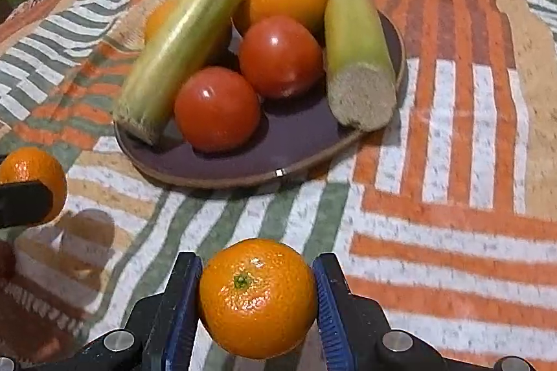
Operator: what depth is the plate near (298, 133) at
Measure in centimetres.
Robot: roughly 21.7 cm
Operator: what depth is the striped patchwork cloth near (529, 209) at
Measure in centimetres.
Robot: roughly 15.9 cm
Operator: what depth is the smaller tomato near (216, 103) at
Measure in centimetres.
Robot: roughly 20.5 cm
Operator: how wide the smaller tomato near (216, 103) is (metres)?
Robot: roughly 0.045 m
